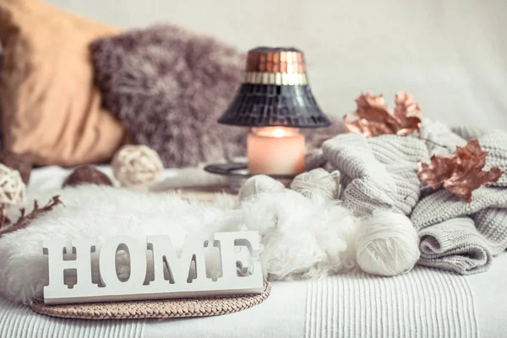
1. Teleop here, how wide is the lit candle at x=275, y=150 so I can set the jaws?
About 0.08m
2. Please determine how far apart the woven rattan mat at x=155, y=307 and the candle lantern at x=272, y=115 are.
About 0.43m
3. How far is the lit candle at x=275, y=150 to the ball of white yarn at x=386, y=244?
About 0.33m
4. Width of the candle lantern at x=272, y=115 greater than 0.2m? Reply YES or NO.
NO
5. Not the length, the width: how wide is the ball of white yarn at x=386, y=244?
About 0.07m
